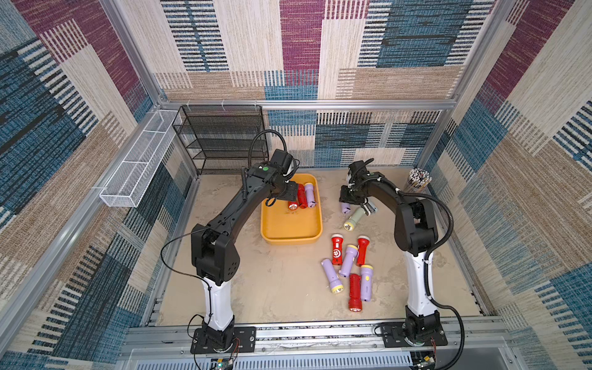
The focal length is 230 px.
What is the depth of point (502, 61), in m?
0.745
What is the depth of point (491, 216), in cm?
80.2
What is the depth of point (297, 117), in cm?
103.7
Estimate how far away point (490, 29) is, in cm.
75.6
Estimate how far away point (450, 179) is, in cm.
102.0
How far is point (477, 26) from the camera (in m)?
0.772
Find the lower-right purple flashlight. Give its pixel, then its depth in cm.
(367, 271), 84.4 cm
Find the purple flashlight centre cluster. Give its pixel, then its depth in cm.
(351, 252), 89.8 cm
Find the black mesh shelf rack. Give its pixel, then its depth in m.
(220, 138), 1.114 m
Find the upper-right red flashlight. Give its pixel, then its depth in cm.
(362, 242), 92.6 cm
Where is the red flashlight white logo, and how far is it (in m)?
(337, 240), 0.934 m
